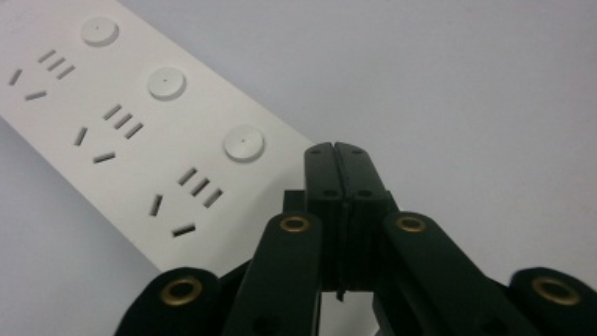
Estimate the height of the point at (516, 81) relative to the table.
Approx. 0.00 m.
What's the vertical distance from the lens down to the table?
Approx. 0.14 m.
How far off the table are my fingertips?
Approx. 0.04 m.
